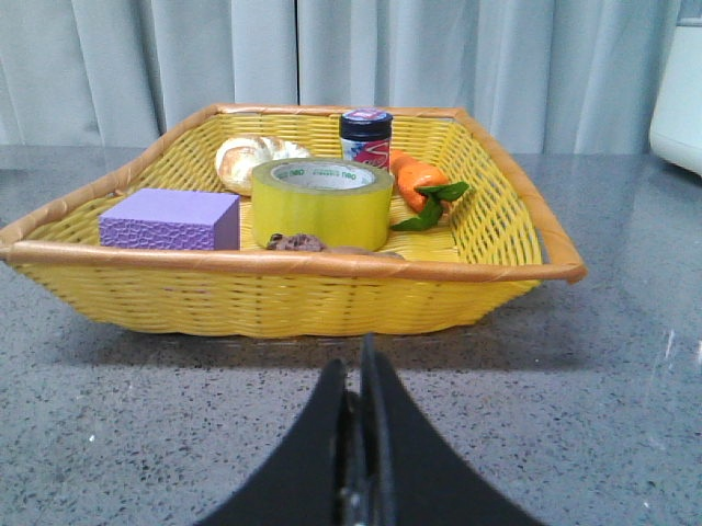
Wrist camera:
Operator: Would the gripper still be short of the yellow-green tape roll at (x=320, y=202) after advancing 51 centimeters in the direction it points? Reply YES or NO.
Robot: NO.
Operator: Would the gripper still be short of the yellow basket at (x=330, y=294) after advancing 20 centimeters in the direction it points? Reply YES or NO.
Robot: NO.
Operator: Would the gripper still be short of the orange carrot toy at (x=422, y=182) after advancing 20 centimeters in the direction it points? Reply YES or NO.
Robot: YES.
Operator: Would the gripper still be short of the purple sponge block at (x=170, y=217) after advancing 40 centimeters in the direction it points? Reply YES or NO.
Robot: NO.
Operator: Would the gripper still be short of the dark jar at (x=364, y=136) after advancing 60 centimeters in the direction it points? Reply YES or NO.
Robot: NO.
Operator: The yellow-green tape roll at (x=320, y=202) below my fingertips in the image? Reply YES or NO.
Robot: NO.
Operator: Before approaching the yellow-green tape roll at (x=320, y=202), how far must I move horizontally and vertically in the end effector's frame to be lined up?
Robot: It's 2.4 centimeters left and 2.9 centimeters down in the gripper's frame.
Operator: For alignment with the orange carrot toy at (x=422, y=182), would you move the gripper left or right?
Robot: From what I can see, right.
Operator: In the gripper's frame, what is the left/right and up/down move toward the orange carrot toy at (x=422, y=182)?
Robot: The sideways and vertical offset from the gripper's axis to the orange carrot toy at (x=422, y=182) is 5.9 centimeters right and 3.7 centimeters down.
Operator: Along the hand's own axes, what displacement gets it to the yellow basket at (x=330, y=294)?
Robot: The fingertips will meet the yellow basket at (x=330, y=294) after a gripper-frame move of 1.2 centimeters left, 4.2 centimeters down and 14.1 centimeters forward.
